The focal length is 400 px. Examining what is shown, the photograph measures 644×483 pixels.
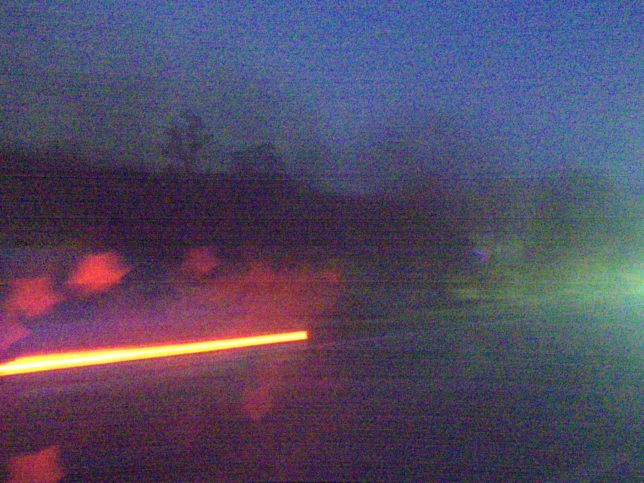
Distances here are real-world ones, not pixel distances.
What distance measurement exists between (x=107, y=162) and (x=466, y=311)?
908 cm

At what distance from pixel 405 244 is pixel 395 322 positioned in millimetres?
6796

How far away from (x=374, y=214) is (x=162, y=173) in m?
6.98

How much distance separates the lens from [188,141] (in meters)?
10.8

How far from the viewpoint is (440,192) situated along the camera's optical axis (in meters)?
15.3

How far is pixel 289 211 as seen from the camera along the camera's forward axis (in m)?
11.7

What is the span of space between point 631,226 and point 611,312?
57.2 ft

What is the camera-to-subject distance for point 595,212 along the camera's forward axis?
67.9ft

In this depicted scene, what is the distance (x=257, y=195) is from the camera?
11834mm

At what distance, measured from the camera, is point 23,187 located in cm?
950

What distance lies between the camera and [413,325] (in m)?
7.07

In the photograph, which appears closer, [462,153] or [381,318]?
[381,318]

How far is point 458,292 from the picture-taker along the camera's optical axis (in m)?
11.9

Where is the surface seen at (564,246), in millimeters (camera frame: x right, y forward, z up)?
(11877, 19587, -245)

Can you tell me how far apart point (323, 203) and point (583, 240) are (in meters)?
15.1

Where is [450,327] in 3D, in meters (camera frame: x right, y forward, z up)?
(2.37, 7.36, -1.53)

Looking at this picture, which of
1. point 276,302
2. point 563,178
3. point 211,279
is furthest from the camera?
point 563,178

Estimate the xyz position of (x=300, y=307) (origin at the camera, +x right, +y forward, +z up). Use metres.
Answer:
(-0.18, 3.39, -0.55)

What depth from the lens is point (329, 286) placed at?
34.7 ft

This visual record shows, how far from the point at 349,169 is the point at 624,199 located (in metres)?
17.3

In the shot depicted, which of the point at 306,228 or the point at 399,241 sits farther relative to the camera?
the point at 399,241

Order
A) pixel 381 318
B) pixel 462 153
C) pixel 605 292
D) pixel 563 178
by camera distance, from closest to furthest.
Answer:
pixel 381 318
pixel 605 292
pixel 462 153
pixel 563 178

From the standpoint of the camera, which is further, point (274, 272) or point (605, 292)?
point (605, 292)
